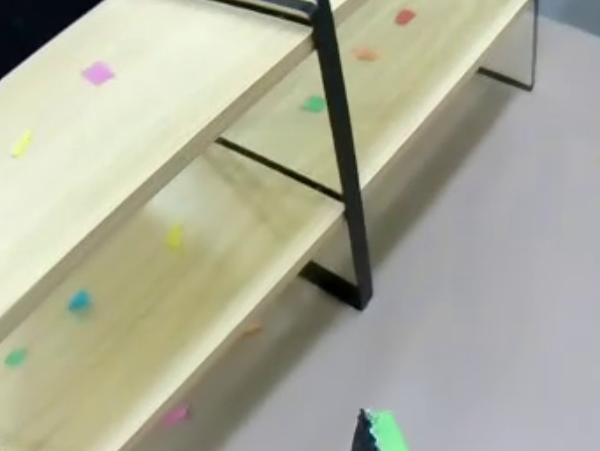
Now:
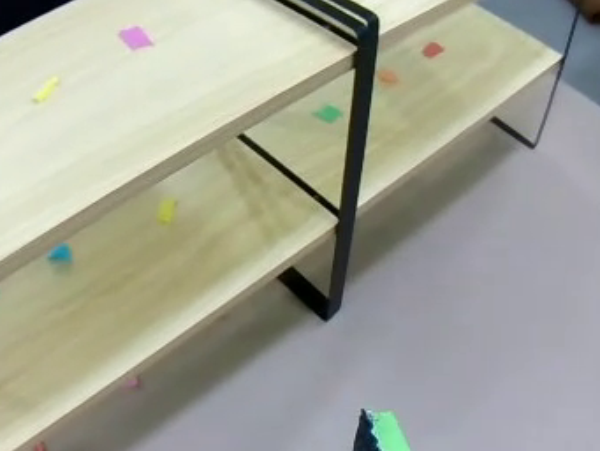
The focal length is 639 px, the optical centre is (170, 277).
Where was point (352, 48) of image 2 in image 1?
[308, 30]
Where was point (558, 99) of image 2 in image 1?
[543, 35]
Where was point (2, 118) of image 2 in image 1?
out of view
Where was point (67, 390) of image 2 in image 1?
[110, 432]
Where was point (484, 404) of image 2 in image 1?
[538, 357]
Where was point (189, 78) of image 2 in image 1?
[154, 99]
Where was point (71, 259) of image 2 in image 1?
[91, 304]
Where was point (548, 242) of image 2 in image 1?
[566, 179]
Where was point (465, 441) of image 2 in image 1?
[526, 398]
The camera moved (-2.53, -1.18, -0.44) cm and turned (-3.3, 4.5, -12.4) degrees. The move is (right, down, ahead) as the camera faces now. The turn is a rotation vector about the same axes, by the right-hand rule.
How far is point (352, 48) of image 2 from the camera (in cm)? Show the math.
Same point in image 1: (308, 30)
Lens distortion: too large to triangulate
Depth by eye ≈ 39.0 cm
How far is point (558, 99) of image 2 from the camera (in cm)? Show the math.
Same point in image 1: (543, 35)
Lens distortion: too large to triangulate
Depth by eye ≈ 81.5 cm
